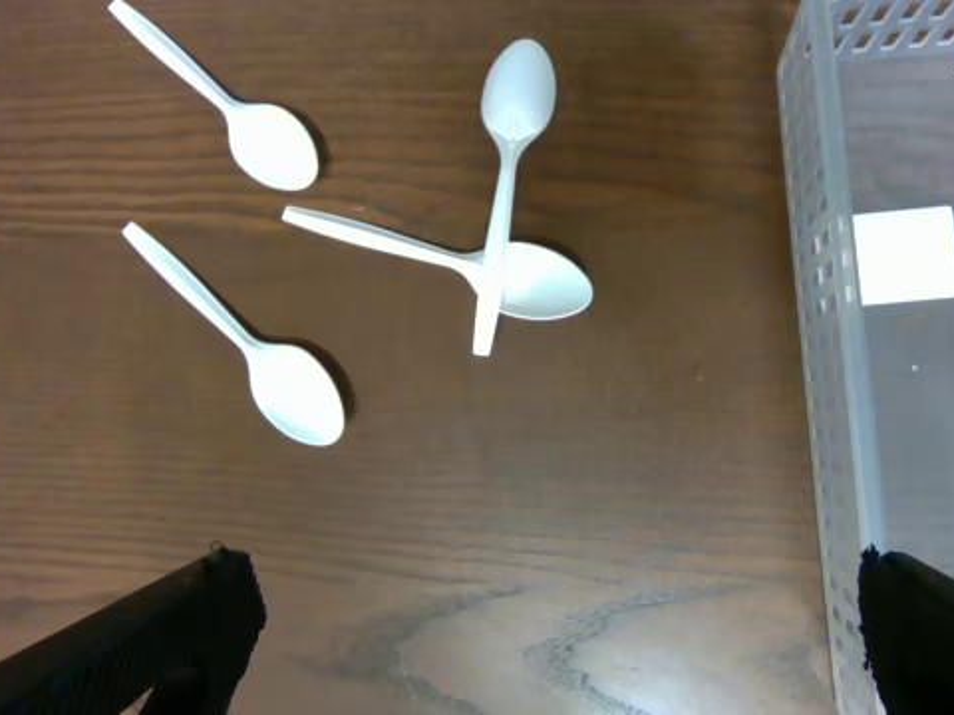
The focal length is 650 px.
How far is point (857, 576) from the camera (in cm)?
24.4
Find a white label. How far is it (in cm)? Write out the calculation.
Pixel: (907, 239)
Opposite edges: (904, 212), (913, 301)
Size in the image = √((913 - 904)² + (301 - 212)²) = 89 px
Physical size ≈ 4.4 cm
Distance = focal length · physical size / size in the image = 650 · 4.4 / 89 = 32.1 cm
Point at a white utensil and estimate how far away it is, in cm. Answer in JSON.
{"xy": [293, 386], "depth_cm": 31.9}
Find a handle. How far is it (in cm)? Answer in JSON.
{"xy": [173, 271], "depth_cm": 33.7}
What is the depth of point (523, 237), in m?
0.33
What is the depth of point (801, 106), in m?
0.28
